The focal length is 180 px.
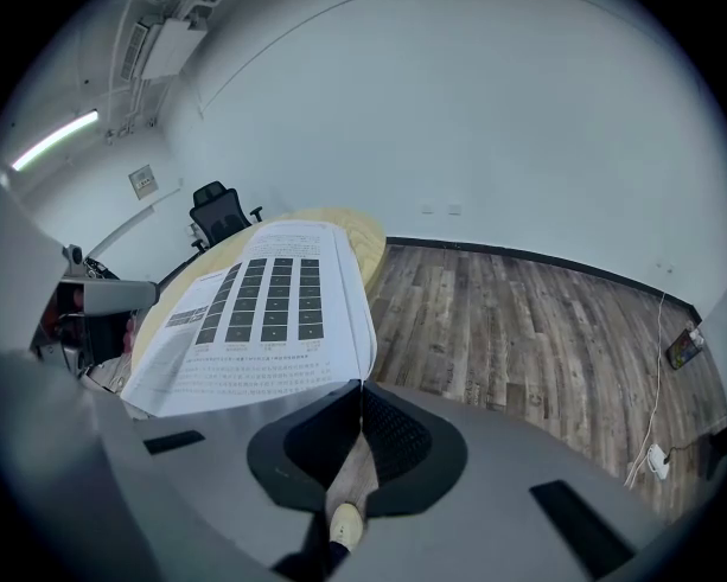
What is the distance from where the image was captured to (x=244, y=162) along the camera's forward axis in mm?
1671

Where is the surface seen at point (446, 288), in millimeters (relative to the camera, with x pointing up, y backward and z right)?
(18, -1167, 570)

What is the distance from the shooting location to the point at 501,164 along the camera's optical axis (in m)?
0.92

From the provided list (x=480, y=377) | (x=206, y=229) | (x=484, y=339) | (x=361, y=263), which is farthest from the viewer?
(x=206, y=229)

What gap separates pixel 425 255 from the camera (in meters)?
1.50

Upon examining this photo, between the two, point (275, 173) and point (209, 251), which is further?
point (275, 173)

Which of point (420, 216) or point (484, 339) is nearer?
point (484, 339)

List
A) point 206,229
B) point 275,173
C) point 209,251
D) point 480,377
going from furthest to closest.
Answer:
point 275,173
point 206,229
point 480,377
point 209,251

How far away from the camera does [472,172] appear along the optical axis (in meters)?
1.05

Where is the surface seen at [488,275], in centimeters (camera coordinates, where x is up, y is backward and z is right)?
(11.9, -117.7, 92.4)

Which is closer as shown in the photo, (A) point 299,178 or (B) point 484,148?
(B) point 484,148

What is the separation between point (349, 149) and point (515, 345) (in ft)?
5.92

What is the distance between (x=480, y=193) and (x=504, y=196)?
7.18 inches

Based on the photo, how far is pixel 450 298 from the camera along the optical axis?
1.10 m

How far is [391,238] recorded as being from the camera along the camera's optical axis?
5.565 ft

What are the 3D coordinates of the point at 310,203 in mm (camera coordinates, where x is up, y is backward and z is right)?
(950, -1781, -572)

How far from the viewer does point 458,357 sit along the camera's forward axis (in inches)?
31.66

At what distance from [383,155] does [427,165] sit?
13.77 inches

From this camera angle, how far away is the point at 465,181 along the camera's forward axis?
1113mm

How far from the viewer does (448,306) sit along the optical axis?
3.450 ft

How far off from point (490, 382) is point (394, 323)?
0.59m

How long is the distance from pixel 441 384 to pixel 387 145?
5.302 ft

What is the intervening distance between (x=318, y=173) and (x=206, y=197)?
1171 mm
